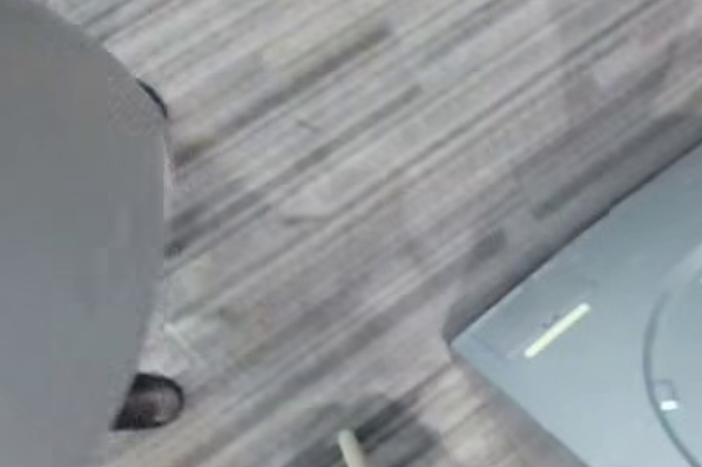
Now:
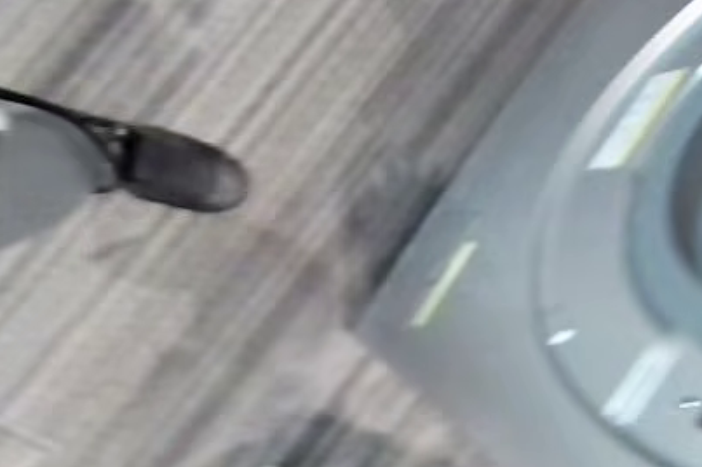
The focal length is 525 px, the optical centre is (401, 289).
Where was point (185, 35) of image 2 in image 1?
[415, 72]
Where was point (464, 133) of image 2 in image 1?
[583, 218]
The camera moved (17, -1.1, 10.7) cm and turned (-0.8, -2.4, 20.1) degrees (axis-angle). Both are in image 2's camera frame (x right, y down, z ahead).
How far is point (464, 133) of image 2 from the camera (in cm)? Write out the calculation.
Same point in image 1: (583, 218)
Lens distortion: small
Without the rotation = (583, 218) rotated by (0.8, 2.4, -20.1) degrees = (570, 146)
Disparity in x = 570 - 464 = 106 px
Pixels from centre = 570 - 401 = 169 px
Depth = (focal length * move right - pixels from centre * move ahead) / disparity = (525 * 17 - 169 * 10.7) / 106 = (8925 - 1808.3) / 106 = 7116.7 / 106 = 67.1 cm
